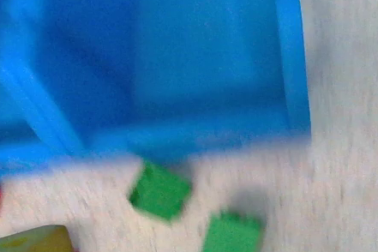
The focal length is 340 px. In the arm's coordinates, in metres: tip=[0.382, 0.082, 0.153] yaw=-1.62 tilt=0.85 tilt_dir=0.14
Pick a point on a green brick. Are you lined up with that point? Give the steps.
Green brick: pixel (227, 251)
Spot straight below the gripper: (277, 243)
Error right in the picture ≈ -0.027 m
Error up in the picture ≈ -0.003 m
Picture right, in the arm's axes = (cos(yaw), sin(yaw)) = (cos(-1.62), sin(-1.62)) = (-0.049, -0.999)
Picture up, in the arm's axes = (-sin(yaw), cos(yaw)) = (0.999, -0.049)
Move = error right × picture right + error up × picture up = -0.027 × (-0.049, -0.999) + (-0.003) × (0.999, -0.049) = (-0.002, 0.027) m
Target = tip + move = (0.382, 0.082) + (-0.002, 0.027) = (0.380, 0.109) m
Length of the move = √((-0.002)² + 0.027²) = 0.027 m
Lined up (within 0.02 m)? 0.027 ≥ 0.02, so no
